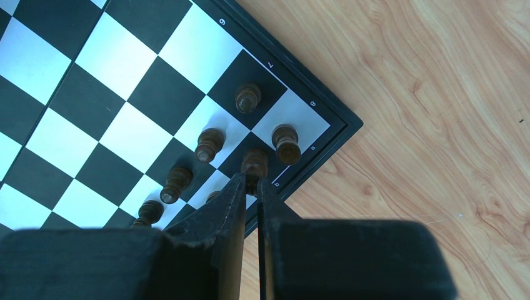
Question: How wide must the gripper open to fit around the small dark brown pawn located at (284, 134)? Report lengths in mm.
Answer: 12

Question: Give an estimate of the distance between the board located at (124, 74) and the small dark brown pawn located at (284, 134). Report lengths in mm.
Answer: 102

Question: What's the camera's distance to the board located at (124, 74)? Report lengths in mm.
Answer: 159

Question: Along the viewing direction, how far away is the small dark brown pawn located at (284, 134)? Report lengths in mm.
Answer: 161

